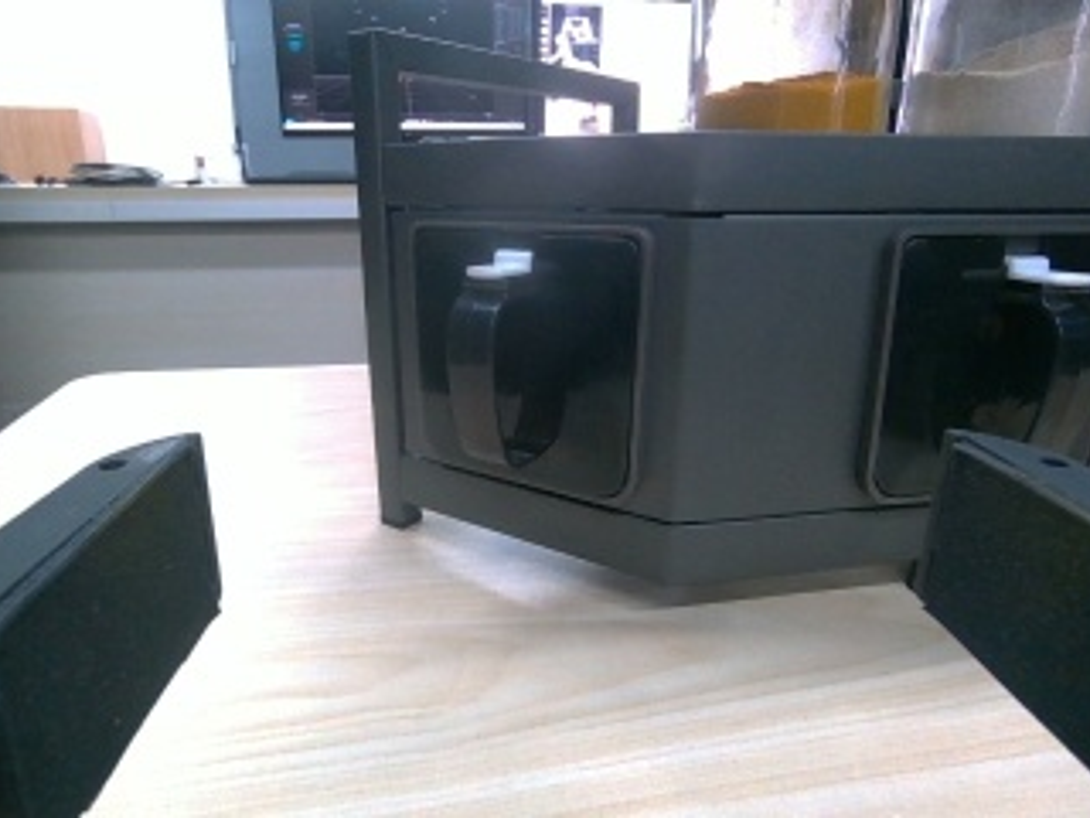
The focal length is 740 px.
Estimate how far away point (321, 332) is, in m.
1.610
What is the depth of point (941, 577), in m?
0.105
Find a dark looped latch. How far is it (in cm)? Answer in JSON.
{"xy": [505, 362], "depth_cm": 26.4}
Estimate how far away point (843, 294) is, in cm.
24.9
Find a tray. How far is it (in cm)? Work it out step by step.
Pixel: (774, 380)
Edge pixels: (741, 582), (799, 133)
Apparent size = √((799 − 741)² + (582 − 133)²) = 453 px
Real size ≈ 15.5 cm
Depth = focal length × real size ÷ apparent size = 740 × 15.5 ÷ 453 = 25.3 cm
